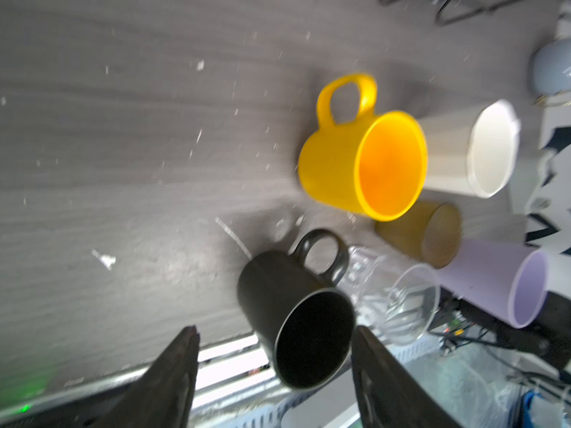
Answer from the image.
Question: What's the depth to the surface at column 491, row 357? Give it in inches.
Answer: Looks like 22.2 inches.

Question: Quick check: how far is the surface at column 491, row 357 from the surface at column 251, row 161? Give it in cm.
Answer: That's roughly 67.8 centimeters.

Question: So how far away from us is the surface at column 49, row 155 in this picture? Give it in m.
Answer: It's about 0.169 meters away.

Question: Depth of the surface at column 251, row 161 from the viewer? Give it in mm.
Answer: 243 millimeters.

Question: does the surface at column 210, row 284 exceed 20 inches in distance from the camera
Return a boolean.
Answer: false

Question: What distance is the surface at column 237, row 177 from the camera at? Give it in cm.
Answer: The camera is 23.9 centimeters from the surface at column 237, row 177.

